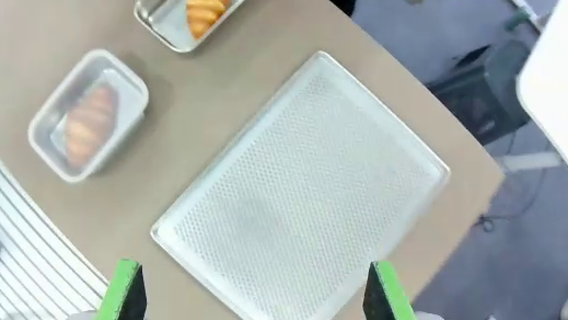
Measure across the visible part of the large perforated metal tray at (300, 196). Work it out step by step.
Real span ≈ 41.2 cm
Opposite edges: (218, 298), (392, 112)
Apparent span = √((392 − 218)² + (298 − 112)²) = 255 px
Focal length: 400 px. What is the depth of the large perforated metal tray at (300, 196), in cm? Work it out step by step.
Distance = focal length × real span ÷ apparent span = 400 × 41.2 ÷ 255 = 64.6 cm
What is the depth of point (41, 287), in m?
0.724
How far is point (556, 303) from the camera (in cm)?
149.0
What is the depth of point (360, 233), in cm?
61.3
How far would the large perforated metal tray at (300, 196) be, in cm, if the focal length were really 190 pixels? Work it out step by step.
Distance = focal length × real span ÷ apparent span = 190 × 41.2 ÷ 255 = 30.7 cm
